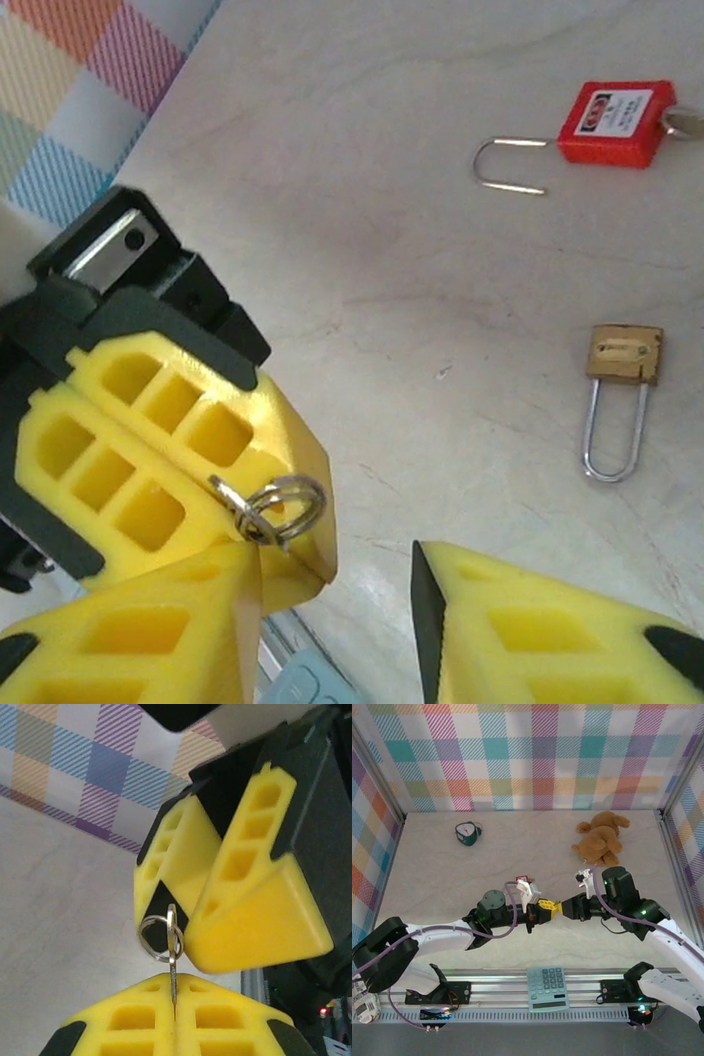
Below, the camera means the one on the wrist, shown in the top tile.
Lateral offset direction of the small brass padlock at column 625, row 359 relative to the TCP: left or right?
right
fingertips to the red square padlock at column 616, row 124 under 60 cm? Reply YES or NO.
YES
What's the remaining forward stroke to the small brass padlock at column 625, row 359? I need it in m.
around 0.167 m
